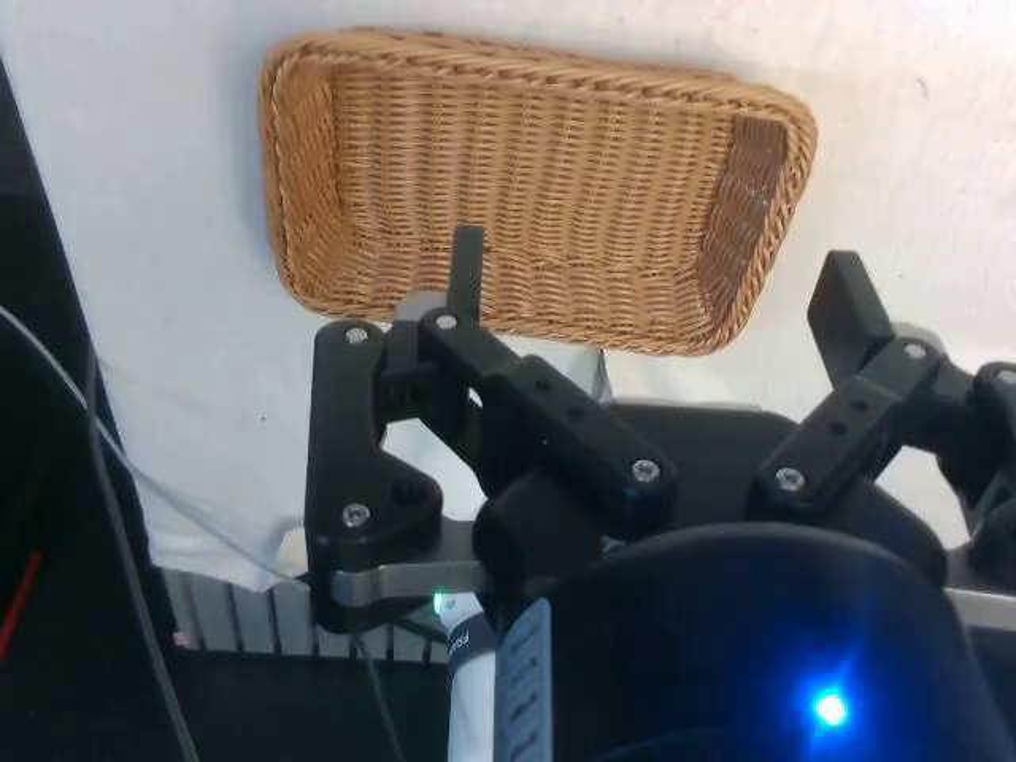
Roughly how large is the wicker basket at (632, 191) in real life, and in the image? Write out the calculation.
Physical size ≈ 29.6 cm
Edge pixels: (265, 160), (787, 222)
Size in pixels = √((787 − 265)² + (222 − 160)²) = 526 px
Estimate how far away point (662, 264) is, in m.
0.65
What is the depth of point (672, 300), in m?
0.65
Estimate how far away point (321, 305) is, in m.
0.61
